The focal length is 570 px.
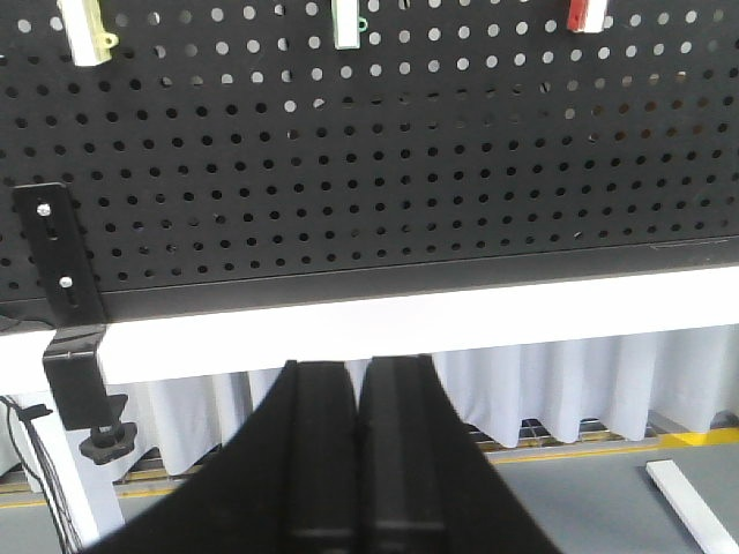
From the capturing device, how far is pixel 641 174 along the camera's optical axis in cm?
35.2

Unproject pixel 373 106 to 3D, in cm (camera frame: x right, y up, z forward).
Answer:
(1.0, 8.2, 31.8)

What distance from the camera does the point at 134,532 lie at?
6.1 cm

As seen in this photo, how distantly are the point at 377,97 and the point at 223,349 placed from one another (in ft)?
0.58

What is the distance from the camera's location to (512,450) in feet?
4.47

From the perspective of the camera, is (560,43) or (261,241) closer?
(560,43)

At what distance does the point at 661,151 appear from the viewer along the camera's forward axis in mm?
347

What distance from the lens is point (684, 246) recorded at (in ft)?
1.24

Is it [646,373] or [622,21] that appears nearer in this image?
[622,21]

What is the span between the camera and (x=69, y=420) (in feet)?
1.15

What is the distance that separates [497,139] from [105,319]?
263 millimetres

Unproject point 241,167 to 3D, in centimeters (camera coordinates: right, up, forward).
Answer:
(-6.5, 4.9, 32.8)

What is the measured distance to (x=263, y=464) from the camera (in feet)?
0.25

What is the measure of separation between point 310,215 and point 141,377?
0.14 m

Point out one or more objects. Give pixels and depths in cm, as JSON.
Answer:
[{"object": "black bracket", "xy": [64, 313], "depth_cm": 35.1}]

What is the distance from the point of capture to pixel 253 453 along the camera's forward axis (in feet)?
0.26

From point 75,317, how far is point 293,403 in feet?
1.00

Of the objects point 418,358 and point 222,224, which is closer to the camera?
point 418,358
